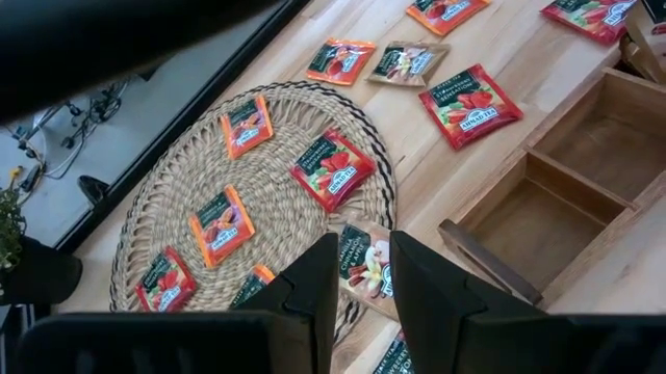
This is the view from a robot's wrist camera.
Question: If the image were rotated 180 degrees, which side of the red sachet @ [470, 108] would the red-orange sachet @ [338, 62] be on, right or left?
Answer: Right

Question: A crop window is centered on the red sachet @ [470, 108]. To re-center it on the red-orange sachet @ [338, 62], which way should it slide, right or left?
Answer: Left

